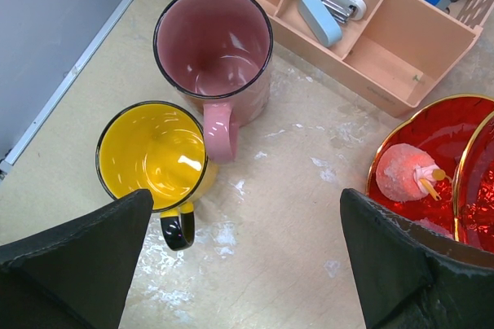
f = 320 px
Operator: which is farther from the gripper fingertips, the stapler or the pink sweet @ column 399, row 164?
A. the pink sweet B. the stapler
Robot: B
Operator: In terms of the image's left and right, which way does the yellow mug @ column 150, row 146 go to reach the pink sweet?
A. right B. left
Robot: A
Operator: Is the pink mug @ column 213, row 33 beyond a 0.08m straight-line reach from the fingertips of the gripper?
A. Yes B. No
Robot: A
